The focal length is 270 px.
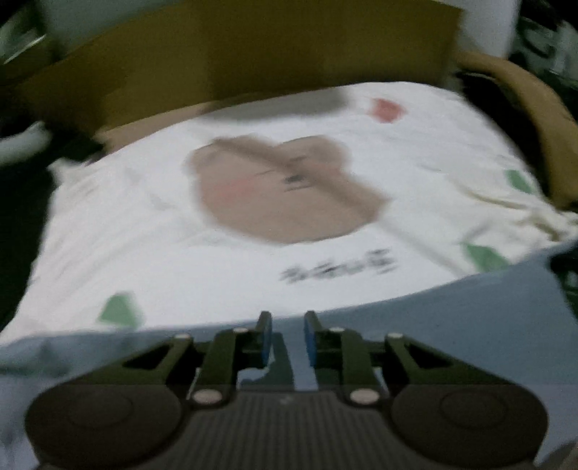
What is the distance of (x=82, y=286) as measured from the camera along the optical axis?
23.7 cm

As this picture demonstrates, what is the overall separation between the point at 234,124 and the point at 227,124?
12mm

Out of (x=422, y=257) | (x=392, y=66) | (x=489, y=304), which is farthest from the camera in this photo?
(x=392, y=66)

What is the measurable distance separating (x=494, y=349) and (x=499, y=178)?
0.766 feet

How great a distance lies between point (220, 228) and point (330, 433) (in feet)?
0.783

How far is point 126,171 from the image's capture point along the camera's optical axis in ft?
1.081

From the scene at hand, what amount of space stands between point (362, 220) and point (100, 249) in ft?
0.960

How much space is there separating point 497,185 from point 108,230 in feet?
1.595

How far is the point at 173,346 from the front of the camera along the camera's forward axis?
0.279 feet

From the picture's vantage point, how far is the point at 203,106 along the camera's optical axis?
0.447 m

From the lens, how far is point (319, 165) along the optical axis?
29.4 cm

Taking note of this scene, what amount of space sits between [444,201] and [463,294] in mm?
125

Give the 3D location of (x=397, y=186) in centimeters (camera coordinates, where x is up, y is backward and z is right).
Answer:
(7.6, -27.2, 12.1)

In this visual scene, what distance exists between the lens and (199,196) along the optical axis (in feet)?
0.937

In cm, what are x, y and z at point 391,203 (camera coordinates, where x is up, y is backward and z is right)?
(5.4, -26.3, 10.9)

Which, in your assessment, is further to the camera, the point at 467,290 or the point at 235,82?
the point at 235,82

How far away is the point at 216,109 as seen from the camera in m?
0.432

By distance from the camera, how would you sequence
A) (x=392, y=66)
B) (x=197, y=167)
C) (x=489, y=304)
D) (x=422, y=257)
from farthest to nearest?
(x=392, y=66), (x=197, y=167), (x=422, y=257), (x=489, y=304)

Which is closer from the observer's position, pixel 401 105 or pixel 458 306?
pixel 458 306

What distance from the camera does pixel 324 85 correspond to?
45.5 centimetres

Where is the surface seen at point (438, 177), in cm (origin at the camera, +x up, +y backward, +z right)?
(9.4, -27.7, 18.0)

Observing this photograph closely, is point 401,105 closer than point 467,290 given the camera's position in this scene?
No

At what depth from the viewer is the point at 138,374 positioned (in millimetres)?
64
